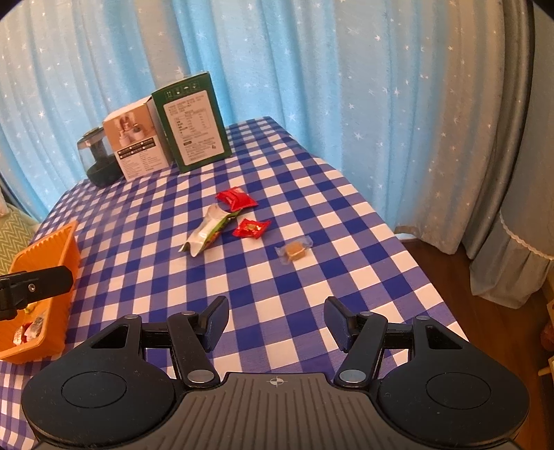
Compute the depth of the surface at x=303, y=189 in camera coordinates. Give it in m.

0.430 meters.

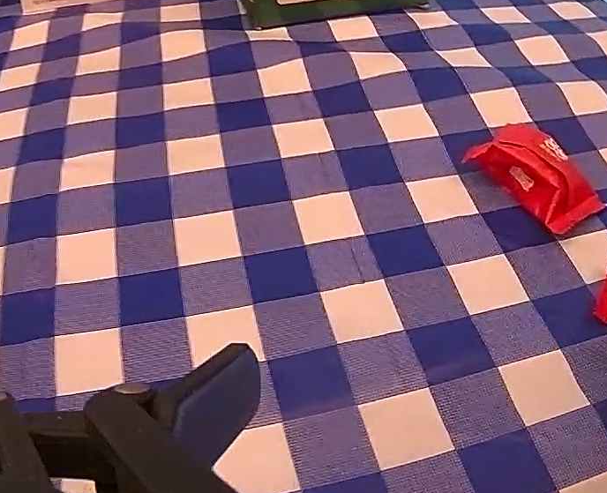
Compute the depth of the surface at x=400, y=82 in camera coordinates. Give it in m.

0.367 meters.

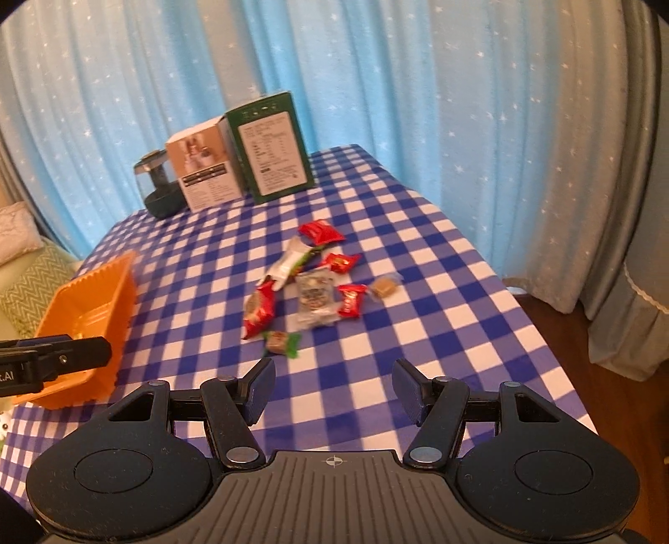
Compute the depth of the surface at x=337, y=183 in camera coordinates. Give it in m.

0.608 meters.

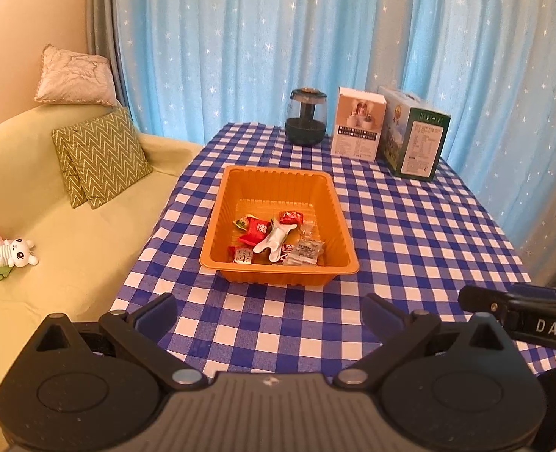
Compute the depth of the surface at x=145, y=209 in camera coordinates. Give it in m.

1.080 meters.

